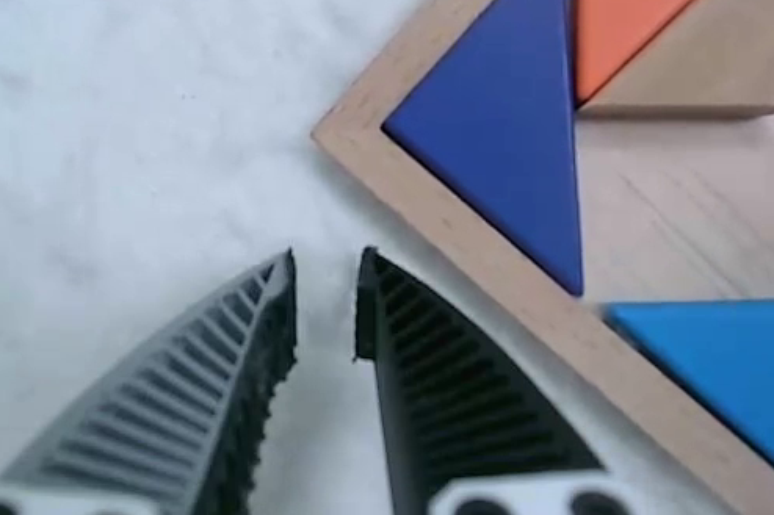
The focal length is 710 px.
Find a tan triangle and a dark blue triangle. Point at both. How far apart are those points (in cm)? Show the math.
Tan triangle: pixel (696, 64), depth ≈ 12.3 cm
Dark blue triangle: pixel (508, 111), depth ≈ 12.8 cm
Difference across the image ≈ 3.2 cm
Depth difference = 12.8 − 12.3 = 0.5 cm
Straight-line distance = √(difference across the image² + depth difference²) = √(3.2² + 0.5²) = 3.2 cm
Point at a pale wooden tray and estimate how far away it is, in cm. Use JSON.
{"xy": [461, 230], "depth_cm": 12.9}
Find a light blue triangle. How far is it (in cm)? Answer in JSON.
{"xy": [743, 371], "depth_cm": 12.1}
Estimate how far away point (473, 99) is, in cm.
12.9
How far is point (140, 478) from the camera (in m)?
0.079
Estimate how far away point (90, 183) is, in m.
0.148
